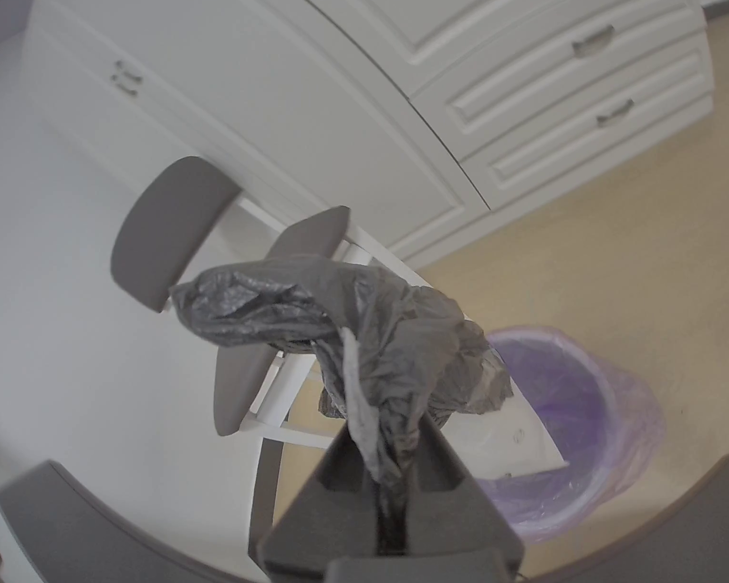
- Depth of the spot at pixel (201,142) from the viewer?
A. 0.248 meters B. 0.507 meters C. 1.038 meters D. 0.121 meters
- B
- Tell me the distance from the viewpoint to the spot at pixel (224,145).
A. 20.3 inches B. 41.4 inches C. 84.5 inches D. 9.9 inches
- A
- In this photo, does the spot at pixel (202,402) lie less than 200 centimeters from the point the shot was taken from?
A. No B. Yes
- B
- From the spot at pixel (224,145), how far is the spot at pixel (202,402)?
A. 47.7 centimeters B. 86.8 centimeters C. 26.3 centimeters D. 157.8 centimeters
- B
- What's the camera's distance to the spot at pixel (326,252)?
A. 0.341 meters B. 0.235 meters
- A
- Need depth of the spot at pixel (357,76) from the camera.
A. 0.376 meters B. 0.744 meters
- A
